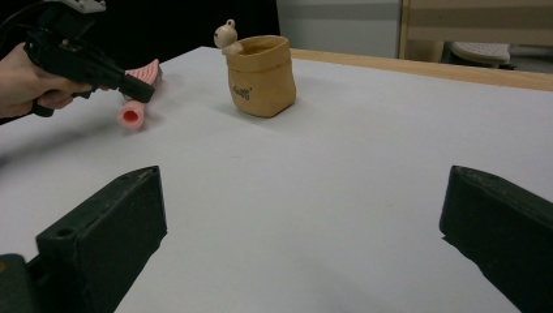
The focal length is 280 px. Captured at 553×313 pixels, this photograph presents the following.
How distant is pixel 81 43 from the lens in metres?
0.35

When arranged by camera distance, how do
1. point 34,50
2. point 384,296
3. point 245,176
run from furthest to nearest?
1. point 34,50
2. point 245,176
3. point 384,296

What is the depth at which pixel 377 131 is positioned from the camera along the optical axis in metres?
0.28

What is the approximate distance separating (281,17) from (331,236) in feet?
5.64

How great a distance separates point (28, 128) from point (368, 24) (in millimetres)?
1415

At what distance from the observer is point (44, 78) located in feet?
1.07

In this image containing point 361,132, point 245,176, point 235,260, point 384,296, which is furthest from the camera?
point 361,132

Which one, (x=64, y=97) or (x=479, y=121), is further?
(x=64, y=97)

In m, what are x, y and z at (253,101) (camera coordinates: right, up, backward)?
(-0.026, 0.064, -0.328)

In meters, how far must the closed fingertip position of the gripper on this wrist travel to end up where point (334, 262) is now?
0.09

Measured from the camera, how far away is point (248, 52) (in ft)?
1.16

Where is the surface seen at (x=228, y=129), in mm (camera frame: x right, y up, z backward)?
(-55, 31, -335)

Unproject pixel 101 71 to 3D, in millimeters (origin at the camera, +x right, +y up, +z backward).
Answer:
(-214, 104, -344)

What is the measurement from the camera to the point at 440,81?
33.9cm

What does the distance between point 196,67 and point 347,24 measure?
3.789 ft

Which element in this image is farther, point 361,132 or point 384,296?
point 361,132

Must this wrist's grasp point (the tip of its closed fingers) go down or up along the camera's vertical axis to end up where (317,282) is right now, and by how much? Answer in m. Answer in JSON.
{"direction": "down", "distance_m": 0.068}

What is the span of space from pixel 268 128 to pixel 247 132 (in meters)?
0.02

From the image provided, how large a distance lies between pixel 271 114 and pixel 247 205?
0.14 meters

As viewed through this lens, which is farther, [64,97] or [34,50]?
[64,97]

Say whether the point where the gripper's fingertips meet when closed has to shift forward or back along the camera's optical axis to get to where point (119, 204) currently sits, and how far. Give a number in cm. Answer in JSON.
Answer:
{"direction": "back", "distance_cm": 4.3}

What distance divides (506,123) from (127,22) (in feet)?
4.59

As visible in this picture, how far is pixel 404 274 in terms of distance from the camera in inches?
6.30

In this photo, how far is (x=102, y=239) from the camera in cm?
6.3

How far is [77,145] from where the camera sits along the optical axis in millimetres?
373

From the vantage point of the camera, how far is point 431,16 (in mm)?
1247

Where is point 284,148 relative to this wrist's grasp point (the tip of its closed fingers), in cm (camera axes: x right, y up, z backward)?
(0.0, 1.5, -17.2)
